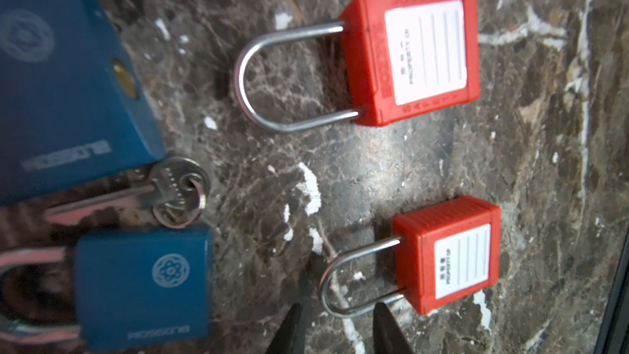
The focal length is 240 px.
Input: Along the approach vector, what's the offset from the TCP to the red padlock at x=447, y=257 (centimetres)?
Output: 1.7 cm
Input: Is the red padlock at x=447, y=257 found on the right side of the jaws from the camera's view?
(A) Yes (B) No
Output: (A) Yes
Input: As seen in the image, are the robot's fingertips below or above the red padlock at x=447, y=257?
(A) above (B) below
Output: (B) below
